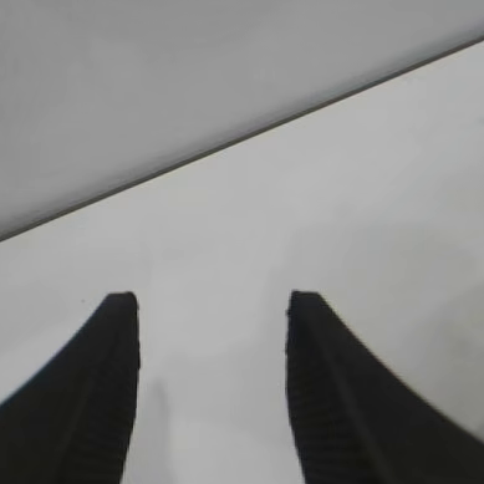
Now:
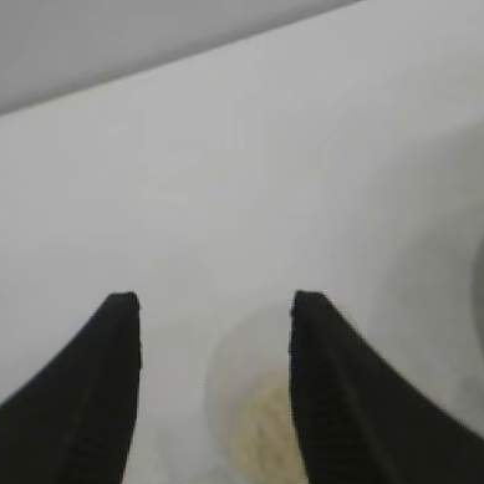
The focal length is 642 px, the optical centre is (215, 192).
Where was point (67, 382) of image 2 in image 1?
on the gripper
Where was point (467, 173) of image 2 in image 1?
out of view
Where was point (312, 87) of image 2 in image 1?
[184, 324]
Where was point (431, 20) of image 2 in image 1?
[329, 204]
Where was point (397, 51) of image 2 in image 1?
[291, 260]
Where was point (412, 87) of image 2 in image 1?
hidden
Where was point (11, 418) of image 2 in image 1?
on the gripper
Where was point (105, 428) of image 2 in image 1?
on the gripper
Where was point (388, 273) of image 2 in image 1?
out of view
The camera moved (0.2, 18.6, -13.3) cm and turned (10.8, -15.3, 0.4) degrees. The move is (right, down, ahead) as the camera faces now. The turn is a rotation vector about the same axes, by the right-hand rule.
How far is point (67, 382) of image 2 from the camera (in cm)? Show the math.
In image 1: it moves with the camera, so can't triangulate
Depth ≈ 8.7 cm
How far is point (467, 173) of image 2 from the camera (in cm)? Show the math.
In image 1: out of view, so can't triangulate
Depth ≈ 35.8 cm
